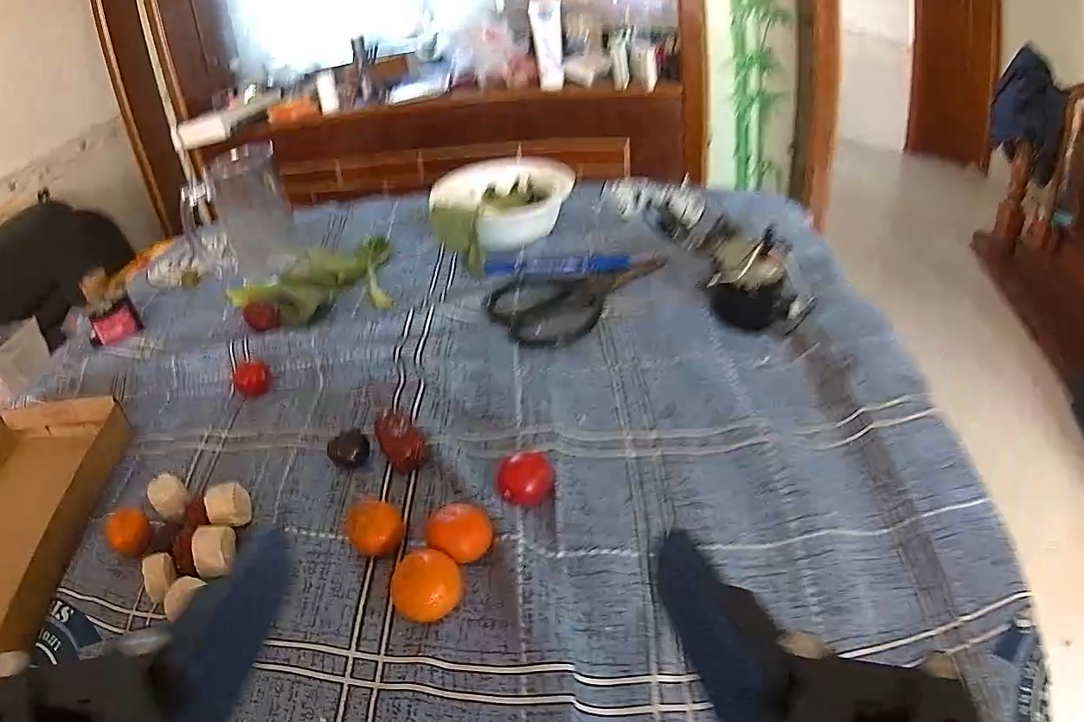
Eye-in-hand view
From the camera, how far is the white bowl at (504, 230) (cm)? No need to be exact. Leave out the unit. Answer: 48
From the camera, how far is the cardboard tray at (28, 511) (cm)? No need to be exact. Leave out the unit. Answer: 32
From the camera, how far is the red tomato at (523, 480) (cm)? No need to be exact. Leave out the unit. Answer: 28
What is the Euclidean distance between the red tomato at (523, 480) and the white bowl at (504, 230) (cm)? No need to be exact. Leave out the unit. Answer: 28
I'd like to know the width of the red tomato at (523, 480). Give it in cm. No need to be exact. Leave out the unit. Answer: 3
